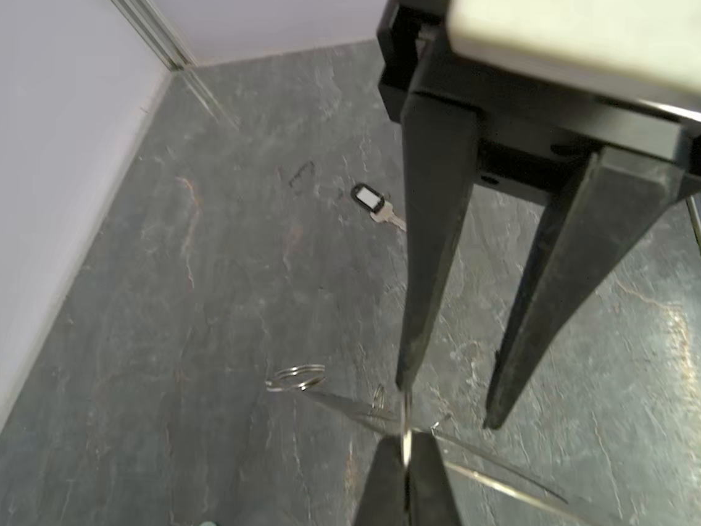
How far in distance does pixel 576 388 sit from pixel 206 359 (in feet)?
1.19

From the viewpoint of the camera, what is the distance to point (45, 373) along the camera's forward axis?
1.758ft

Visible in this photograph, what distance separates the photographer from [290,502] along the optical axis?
37.8cm

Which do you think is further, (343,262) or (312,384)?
(343,262)

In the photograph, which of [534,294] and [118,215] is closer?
[534,294]

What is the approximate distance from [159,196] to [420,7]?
581 mm

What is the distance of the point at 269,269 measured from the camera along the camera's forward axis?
0.49 meters

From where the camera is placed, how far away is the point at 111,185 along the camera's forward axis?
2.138 ft

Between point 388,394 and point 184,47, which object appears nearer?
point 388,394

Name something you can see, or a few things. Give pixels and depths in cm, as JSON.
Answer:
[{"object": "black-tag key", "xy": [371, 199], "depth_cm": 48.0}]

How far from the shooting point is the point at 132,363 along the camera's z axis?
1.637ft

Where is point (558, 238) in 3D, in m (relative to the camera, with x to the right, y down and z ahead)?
(0.052, -0.006, 0.098)

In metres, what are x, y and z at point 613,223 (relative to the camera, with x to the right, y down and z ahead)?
(0.062, -0.009, 0.092)

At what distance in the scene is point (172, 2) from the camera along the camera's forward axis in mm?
681

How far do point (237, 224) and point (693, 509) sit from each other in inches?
19.76

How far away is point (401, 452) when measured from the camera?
0.09 metres

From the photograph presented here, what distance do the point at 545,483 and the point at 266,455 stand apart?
0.780 feet

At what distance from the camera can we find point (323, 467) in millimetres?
380
